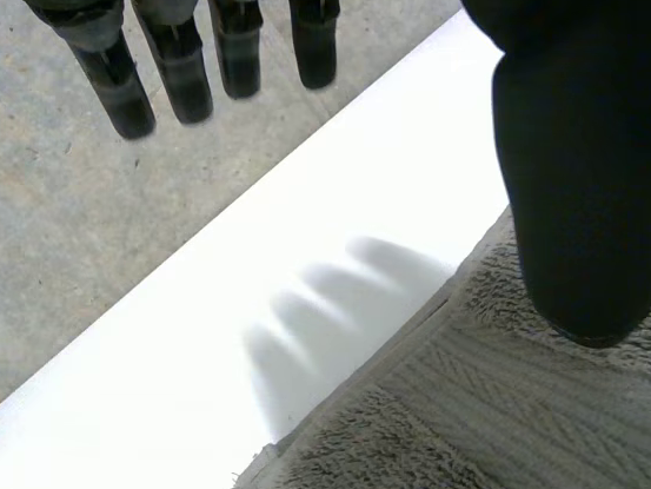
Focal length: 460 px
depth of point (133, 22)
Somewhere near 47.1 centimetres.
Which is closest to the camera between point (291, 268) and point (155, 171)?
Point (291, 268) is nearer.
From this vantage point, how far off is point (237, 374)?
It's 23.3 centimetres away.
